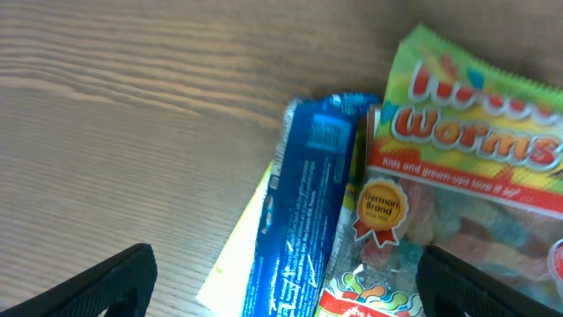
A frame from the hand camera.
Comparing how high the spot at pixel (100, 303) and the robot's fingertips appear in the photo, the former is lower.
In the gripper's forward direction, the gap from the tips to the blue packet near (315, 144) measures 6.4 cm.
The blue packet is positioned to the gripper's right.
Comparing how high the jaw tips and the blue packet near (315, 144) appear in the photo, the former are lower.
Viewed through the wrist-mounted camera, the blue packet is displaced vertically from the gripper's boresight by 1.4 cm up.
